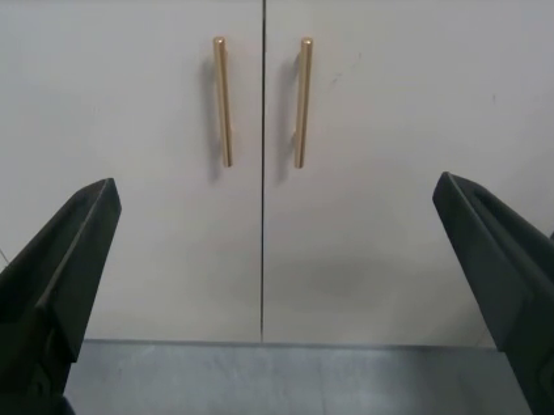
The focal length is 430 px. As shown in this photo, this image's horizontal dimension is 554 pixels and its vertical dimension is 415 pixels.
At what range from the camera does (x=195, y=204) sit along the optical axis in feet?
1.672

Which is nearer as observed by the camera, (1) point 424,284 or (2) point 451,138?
(2) point 451,138

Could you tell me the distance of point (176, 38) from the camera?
1.209 feet

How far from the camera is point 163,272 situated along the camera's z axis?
0.598 meters

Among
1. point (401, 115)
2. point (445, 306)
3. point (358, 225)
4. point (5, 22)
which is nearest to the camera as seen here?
point (5, 22)

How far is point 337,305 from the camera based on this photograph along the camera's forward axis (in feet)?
2.181

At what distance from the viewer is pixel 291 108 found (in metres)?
0.424

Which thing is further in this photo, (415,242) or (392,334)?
(392,334)

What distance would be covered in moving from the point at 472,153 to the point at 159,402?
0.674m

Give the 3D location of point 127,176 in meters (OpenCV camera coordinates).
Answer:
(-0.170, -0.036, 0.477)

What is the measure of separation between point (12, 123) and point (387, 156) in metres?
0.395

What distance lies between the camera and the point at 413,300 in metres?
0.666

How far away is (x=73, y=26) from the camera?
0.357 metres

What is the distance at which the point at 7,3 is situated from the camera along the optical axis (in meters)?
0.341

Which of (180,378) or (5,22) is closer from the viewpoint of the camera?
(5,22)

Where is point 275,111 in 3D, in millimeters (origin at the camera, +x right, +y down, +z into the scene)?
(-2, -95, 425)

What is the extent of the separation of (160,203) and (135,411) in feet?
1.570

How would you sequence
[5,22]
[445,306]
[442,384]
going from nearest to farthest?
[5,22] < [445,306] < [442,384]

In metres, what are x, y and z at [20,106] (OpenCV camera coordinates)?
(-0.257, -0.101, 0.411)

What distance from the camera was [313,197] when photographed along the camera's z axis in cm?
50.6

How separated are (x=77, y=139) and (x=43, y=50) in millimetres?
99

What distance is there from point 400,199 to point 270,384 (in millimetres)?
480

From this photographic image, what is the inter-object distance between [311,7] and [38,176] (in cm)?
35.4
